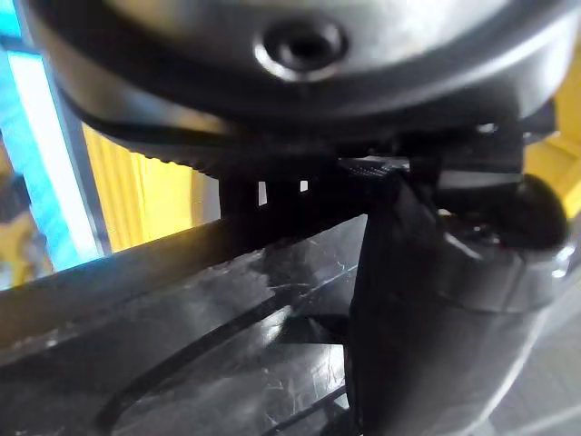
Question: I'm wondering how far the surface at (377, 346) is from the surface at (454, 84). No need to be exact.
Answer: 0.06 metres

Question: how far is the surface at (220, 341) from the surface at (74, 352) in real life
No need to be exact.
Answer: 0.03 metres

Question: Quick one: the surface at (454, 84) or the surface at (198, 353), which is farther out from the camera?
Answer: the surface at (198, 353)

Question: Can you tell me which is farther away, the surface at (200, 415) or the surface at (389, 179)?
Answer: the surface at (200, 415)

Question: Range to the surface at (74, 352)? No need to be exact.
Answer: 0.06 metres

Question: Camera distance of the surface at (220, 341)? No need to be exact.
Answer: 0.08 metres

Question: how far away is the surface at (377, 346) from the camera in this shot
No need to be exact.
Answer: 0.07 metres

